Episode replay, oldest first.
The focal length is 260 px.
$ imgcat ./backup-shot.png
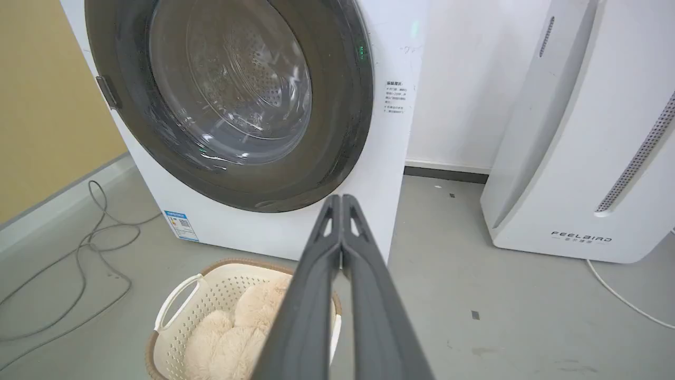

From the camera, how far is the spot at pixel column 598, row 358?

20.0 inches.

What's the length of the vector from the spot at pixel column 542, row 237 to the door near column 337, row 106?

26.2 inches.

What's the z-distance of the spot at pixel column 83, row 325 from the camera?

23.1 inches.

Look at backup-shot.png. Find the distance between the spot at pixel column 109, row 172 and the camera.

42.3 inches.

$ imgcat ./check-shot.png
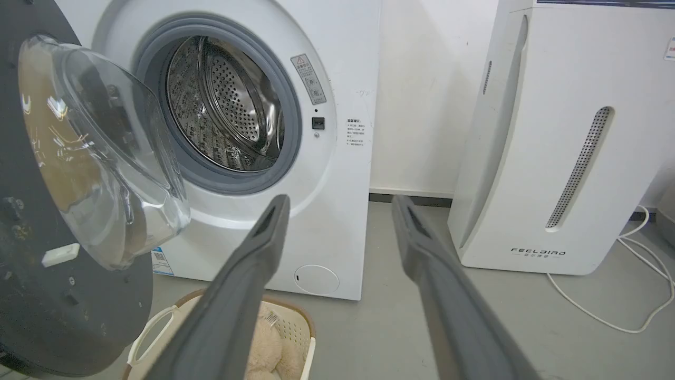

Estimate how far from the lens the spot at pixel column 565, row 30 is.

17.4 inches.

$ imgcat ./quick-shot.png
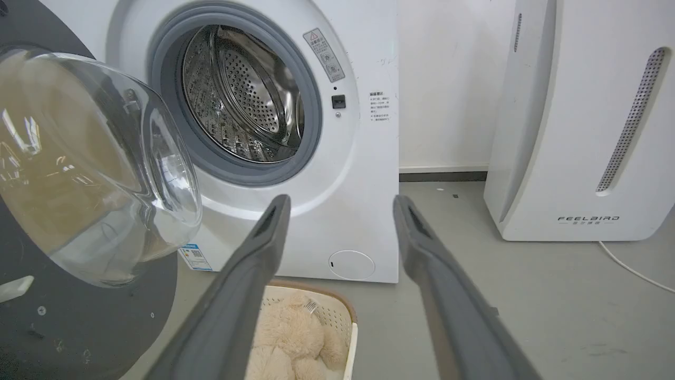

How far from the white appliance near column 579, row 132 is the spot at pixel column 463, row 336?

26.5 inches.

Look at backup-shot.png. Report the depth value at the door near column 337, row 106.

14.7 inches.

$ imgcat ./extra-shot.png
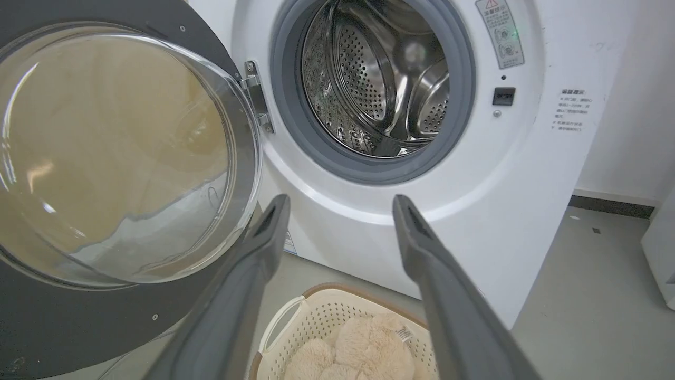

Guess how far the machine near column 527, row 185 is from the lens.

13.4 inches.

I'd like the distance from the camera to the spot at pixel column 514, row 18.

10.7 inches.

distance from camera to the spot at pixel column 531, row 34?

10.5 inches.

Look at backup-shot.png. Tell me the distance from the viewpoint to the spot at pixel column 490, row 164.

36.8 inches.

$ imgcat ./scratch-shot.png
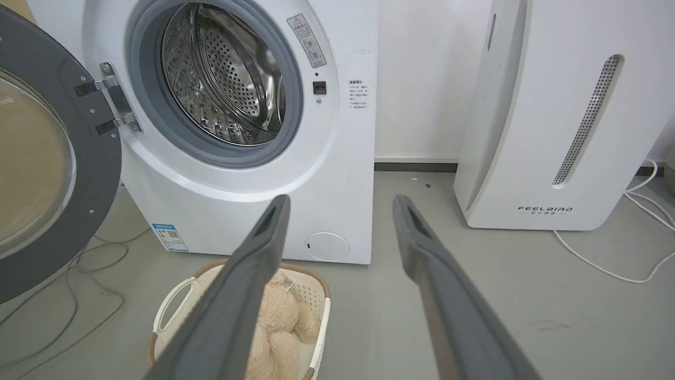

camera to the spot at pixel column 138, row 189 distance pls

25.1 inches.

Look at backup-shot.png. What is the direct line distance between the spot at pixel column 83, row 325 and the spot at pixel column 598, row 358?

45.3 inches.

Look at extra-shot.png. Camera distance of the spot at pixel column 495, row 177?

14.3 inches.

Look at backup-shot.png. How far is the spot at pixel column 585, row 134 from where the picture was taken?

19.2 inches.

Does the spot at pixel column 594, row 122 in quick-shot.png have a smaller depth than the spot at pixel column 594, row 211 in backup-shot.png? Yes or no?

Yes.

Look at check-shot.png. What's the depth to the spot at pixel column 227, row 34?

16.1 inches.

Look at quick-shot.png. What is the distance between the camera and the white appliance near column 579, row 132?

20.4 inches.

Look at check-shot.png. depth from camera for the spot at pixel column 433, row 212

41.2 inches.

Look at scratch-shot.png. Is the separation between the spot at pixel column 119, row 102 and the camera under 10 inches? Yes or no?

No.

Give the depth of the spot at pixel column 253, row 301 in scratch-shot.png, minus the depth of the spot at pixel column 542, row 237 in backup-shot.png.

-23.6 inches.

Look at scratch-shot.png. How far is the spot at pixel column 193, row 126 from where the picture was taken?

23.9 inches.

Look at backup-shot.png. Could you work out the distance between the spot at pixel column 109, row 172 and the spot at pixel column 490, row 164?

59.8 inches.

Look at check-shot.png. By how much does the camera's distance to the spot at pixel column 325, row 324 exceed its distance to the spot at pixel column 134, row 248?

14.9 inches.

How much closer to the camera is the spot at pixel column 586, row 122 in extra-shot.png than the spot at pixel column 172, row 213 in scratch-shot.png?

15.5 inches.

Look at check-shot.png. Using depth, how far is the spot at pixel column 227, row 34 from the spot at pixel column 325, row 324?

25.4 inches.

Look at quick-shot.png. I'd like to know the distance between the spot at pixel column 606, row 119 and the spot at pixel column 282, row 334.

29.8 inches.

